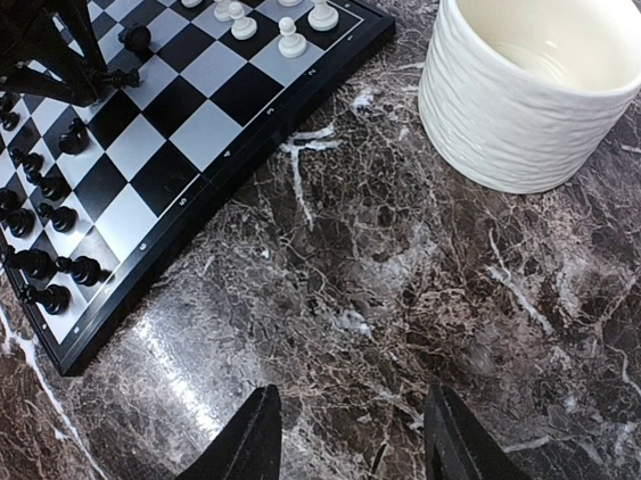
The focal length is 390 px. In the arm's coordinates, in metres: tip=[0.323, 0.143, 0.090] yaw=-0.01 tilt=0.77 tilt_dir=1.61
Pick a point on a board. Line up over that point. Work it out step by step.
Board: at (215, 133)
Where the gripper would land: (361, 375)
Error right in the image: about -0.075 m
Error up in the image: about 0.119 m
Image right, in the arm's axes = (cos(yaw), sin(yaw)) = (cos(-0.01), sin(-0.01)) = (1.000, -0.010)
Image up, in the arm's axes = (-sin(yaw), cos(yaw)) = (0.010, 1.000)
Move = error right * image right + error up * image up = -0.075 * (1.000, -0.010) + 0.119 * (0.010, 1.000) = (-0.074, 0.120) m
New position = tip + move = (0.323, 0.143) + (-0.074, 0.120) = (0.249, 0.263) m
Distance to move = sqrt((-0.074)^2 + 0.120^2) = 0.141 m
Lined up before moving (within 0.02 m)? 0.141 >= 0.02, so no
